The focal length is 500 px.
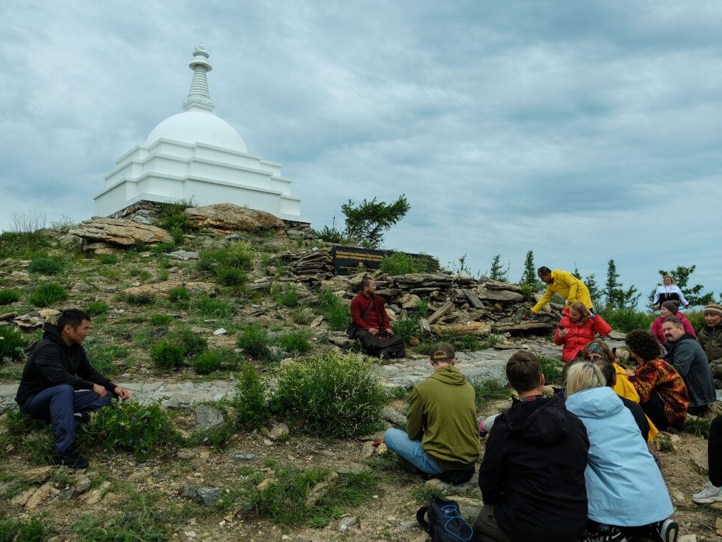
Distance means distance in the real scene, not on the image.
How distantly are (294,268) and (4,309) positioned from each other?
6792 mm

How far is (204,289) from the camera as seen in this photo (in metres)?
11.7

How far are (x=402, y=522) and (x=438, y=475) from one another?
68cm

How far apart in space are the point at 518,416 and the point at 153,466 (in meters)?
3.23

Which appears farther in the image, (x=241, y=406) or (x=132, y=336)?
(x=132, y=336)

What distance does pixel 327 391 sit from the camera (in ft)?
17.4

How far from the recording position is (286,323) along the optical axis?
10104 millimetres

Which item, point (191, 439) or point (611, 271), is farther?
point (611, 271)

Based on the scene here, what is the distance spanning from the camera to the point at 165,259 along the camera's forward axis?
559 inches

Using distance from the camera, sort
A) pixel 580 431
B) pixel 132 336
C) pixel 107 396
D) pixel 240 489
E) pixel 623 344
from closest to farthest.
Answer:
1. pixel 580 431
2. pixel 240 489
3. pixel 107 396
4. pixel 132 336
5. pixel 623 344

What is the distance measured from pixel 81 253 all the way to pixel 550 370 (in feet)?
44.4

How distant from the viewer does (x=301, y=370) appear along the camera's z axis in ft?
17.6

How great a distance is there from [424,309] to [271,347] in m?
4.04

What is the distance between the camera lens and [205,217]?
1795 cm

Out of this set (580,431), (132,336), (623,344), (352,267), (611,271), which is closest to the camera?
(580,431)

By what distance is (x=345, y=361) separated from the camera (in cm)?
557

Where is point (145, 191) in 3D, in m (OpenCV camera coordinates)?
(-8.67, -3.21, 19.93)

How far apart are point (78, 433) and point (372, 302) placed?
534 cm

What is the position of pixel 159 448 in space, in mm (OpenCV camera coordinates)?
(-1866, 1643, 4592)

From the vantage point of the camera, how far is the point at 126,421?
14.6 ft

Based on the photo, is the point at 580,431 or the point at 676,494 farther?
the point at 676,494

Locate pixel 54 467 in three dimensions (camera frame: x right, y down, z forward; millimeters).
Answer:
(-2600, 1665, 4194)

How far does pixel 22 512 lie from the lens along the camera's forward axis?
12.2ft
